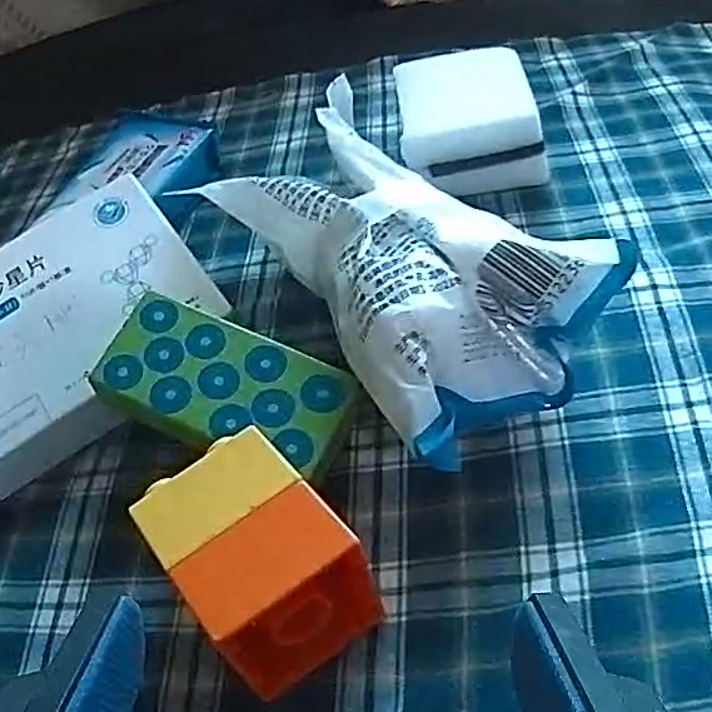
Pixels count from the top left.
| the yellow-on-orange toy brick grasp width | 3.1 cm. |
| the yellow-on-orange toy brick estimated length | 4.8 cm. |
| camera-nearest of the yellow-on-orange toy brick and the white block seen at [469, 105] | The yellow-on-orange toy brick. |
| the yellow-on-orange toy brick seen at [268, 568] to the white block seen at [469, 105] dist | 16.6 cm. |
